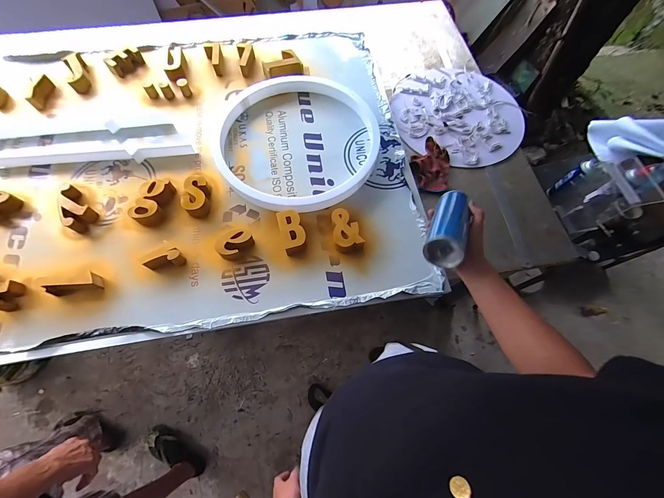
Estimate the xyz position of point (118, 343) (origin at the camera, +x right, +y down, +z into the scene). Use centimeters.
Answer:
(-50.3, 22.1, 68.8)

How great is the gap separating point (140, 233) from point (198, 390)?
90.0cm

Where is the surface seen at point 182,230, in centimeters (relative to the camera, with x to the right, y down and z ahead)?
(-41.4, -5.1, 80.9)

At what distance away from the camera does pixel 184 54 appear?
3.486ft

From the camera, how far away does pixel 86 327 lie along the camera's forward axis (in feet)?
2.265

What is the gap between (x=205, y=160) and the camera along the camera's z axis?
0.906 metres

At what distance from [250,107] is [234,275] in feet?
1.978

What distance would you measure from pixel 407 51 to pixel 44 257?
4.655 ft

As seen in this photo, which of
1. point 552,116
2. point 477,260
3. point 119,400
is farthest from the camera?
point 552,116

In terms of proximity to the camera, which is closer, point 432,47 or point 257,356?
point 432,47

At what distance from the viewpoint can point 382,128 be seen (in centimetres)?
98.5

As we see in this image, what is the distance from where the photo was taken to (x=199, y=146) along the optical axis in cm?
92.1

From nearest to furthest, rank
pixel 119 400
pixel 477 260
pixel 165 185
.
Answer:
pixel 477 260, pixel 165 185, pixel 119 400

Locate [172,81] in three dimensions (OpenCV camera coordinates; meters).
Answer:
(-0.562, -0.591, 1.029)

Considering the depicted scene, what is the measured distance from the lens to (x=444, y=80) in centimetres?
111.7

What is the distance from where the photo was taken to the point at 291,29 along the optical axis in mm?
1278

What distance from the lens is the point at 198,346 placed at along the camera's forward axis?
143.5cm

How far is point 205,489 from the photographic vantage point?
4.019ft

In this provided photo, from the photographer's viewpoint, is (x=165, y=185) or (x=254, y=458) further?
(x=254, y=458)

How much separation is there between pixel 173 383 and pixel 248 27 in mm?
1644

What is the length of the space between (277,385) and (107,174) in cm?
107.3

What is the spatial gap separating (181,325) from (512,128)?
3.997 ft
